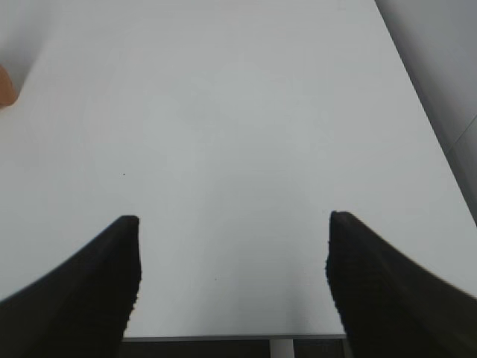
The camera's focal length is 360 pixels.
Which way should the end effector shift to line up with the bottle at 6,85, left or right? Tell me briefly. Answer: My answer: left.
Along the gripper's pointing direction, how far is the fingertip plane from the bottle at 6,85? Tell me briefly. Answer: Around 34.7 cm to go.
